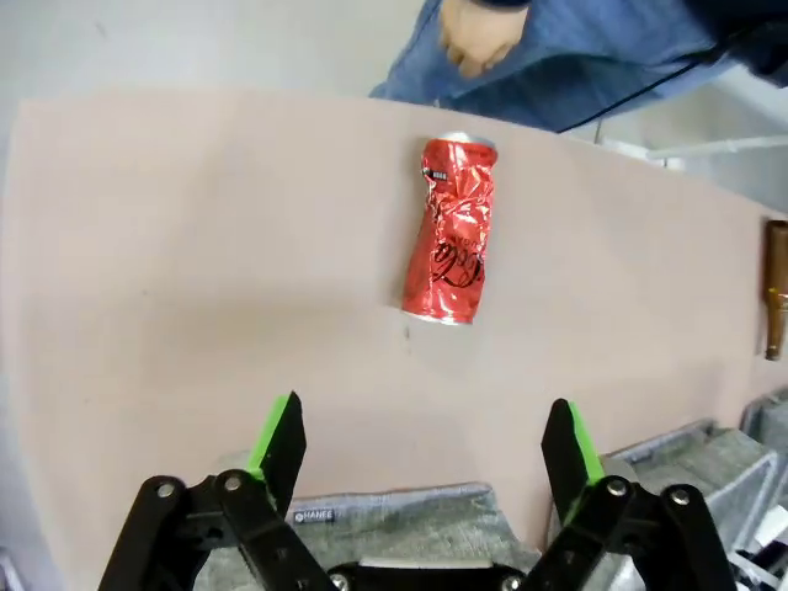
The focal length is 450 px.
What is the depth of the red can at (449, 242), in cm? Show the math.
Real size ≈ 12.6 cm
Endpoints: (439, 322), (465, 133)
Size in the image = √((465 − 439)² + (322 − 133)²) = 191 px
Depth = focal length × real size ÷ size in the image = 450 × 12.6 ÷ 191 = 29.7 cm
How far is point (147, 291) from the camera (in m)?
0.279
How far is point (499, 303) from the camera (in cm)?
35.1
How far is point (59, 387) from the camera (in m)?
0.266
